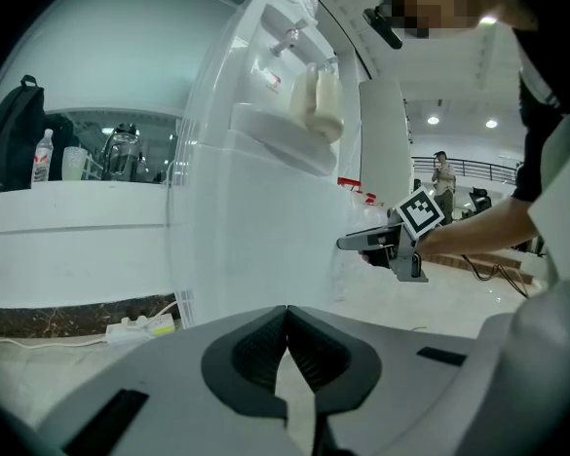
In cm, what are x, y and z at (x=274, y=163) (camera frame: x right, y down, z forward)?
(-1.4, -8.4, 18.2)

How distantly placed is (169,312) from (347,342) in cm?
47.7

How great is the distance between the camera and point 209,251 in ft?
0.46

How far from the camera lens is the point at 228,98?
0.411ft

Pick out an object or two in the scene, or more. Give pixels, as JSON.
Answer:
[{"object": "power strip", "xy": [142, 325]}]

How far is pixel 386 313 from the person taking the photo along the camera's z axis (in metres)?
0.51

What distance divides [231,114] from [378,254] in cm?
33.8

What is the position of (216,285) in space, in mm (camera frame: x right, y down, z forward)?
(-76, 65, 149)

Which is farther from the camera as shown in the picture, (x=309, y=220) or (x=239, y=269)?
(x=309, y=220)

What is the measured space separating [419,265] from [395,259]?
4.6cm

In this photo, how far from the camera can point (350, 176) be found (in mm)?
1287

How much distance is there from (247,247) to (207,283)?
2.42 inches

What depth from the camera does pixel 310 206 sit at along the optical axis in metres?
0.24

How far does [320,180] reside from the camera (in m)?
0.26

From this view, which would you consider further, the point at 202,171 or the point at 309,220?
the point at 309,220

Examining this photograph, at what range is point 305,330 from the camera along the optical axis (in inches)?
3.15

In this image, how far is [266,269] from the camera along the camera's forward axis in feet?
0.64

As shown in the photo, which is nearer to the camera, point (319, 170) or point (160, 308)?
point (319, 170)
